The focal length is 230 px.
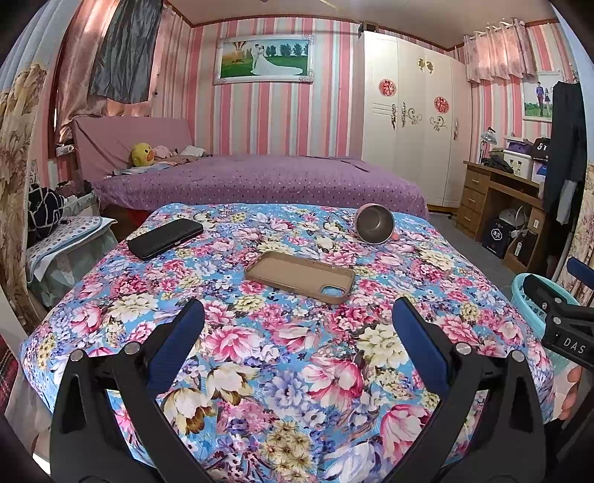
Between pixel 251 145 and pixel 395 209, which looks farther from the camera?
pixel 251 145

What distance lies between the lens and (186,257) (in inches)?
13.65

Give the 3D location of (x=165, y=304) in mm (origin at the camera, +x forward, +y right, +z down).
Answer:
(244, -164, 84)

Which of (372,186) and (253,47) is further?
(253,47)

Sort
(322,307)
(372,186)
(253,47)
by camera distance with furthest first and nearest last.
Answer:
(253,47) → (372,186) → (322,307)

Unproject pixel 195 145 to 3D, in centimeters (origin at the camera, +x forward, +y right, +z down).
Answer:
(280.6, -142.0, -127.2)

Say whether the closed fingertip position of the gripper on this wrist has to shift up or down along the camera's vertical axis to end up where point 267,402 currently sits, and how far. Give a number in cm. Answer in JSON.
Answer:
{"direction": "down", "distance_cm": 10.0}

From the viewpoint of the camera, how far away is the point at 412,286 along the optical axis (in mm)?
305

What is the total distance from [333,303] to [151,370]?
0.788ft

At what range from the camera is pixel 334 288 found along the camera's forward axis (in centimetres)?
30.0

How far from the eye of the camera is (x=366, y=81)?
78.58 inches

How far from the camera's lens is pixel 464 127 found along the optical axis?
210.9 centimetres

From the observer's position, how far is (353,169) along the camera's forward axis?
5.264 feet

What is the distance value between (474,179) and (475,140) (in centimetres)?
97.8

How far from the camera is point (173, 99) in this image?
7.444 ft

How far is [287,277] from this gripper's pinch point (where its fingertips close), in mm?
191

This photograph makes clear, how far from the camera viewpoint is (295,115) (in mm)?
2694

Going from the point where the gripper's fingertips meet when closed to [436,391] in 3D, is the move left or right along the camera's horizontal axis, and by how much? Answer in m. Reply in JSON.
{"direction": "right", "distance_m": 0.049}

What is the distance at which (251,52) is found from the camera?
7.500 ft

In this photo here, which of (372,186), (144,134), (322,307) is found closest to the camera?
(322,307)

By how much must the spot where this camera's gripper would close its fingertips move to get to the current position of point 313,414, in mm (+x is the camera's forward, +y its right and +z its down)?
(10, 13, 106)

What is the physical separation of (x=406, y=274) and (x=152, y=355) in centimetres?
36.1

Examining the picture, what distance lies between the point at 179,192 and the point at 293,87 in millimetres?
2312

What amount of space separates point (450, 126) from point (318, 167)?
2021 mm

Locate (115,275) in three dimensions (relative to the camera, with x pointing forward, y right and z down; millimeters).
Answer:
(273, -284, 61)

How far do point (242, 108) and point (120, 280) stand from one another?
2.989 m
